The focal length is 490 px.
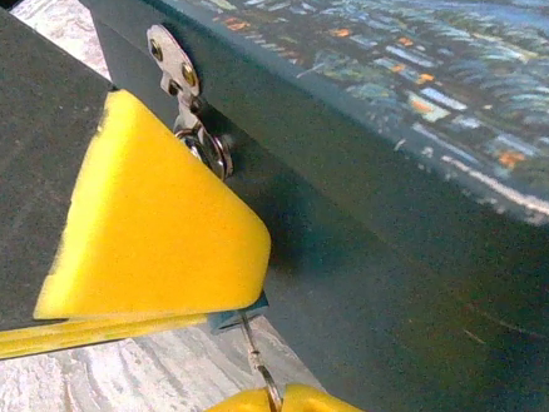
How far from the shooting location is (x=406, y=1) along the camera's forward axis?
0.079 metres

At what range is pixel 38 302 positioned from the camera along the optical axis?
6.2 cm

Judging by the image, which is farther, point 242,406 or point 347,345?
point 347,345

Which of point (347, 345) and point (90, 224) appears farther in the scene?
point (347, 345)

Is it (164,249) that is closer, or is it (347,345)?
(164,249)

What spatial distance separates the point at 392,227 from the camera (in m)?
0.061

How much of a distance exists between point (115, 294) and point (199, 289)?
1.5cm

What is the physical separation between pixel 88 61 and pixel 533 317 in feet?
1.250

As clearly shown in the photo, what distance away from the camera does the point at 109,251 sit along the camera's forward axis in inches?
2.63

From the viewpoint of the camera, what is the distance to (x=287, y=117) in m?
0.072

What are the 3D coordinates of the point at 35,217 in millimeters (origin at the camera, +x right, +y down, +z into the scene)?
(-31, 2, 64)

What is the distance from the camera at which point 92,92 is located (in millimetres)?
71

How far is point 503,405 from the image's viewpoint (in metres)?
0.067

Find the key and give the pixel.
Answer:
[260, 361]

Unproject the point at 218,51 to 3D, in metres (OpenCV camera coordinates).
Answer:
(-0.009, -0.026, 0.083)

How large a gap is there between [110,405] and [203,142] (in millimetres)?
130

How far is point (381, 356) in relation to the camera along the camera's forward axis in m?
0.089

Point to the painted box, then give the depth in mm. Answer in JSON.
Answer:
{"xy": [469, 179], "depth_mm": 48}
